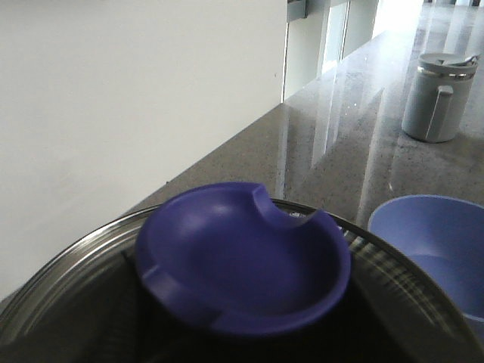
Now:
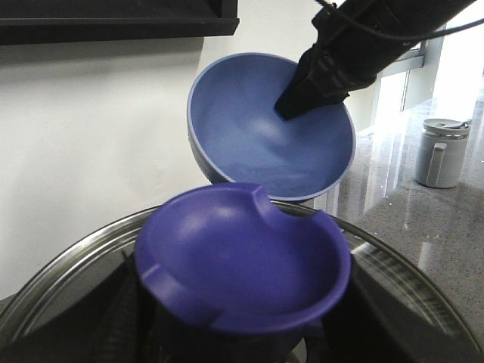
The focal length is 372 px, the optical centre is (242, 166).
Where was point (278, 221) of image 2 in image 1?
moved
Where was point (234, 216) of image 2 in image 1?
moved
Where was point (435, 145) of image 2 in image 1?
[440, 89]
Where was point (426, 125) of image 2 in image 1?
[423, 62]
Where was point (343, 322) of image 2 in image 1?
on the gripper
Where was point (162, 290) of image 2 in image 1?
moved
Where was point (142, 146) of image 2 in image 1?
[19, 125]
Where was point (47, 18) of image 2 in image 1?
out of view
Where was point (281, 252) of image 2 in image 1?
moved
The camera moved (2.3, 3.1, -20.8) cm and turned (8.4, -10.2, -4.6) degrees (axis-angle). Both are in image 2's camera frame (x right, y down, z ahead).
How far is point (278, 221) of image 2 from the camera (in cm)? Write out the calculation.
Same point in image 1: it moved, so can't triangulate
Depth by eye ~ 12.0 cm
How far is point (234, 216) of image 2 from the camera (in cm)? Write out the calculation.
Same point in image 1: it moved, so can't triangulate
Depth by eye ~ 12.0 cm
